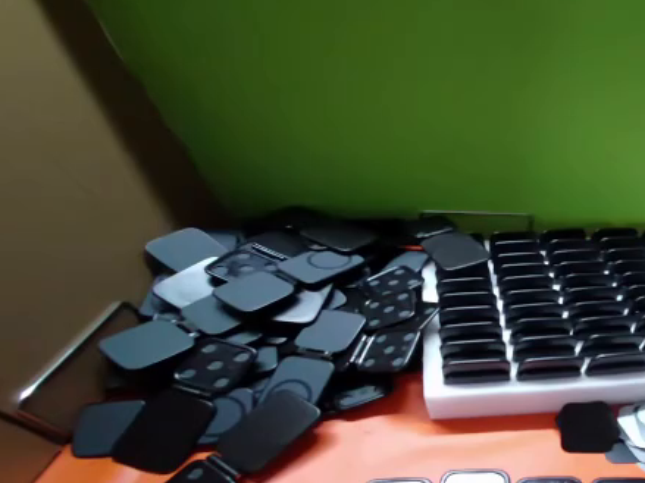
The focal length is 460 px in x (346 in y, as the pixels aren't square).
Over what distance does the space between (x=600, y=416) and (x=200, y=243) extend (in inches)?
18.74

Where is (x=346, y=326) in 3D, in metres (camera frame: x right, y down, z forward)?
(0.019, 0.109, 0.471)

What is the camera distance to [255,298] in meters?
0.504

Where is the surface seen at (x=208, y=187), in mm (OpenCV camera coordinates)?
(-124, -82, 690)

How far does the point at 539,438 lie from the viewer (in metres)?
0.357

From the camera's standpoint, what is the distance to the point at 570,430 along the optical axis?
0.344 m

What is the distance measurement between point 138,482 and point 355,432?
168 mm

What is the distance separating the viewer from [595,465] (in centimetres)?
31.4

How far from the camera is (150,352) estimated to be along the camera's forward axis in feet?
1.608

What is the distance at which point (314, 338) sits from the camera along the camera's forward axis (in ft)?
1.543

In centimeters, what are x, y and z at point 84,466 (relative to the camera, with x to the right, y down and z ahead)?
(-18.9, 25.2, 46.1)

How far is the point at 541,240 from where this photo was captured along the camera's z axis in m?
0.514

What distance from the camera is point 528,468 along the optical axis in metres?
0.332

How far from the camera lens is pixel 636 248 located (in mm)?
464

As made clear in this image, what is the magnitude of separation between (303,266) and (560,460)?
0.366 m
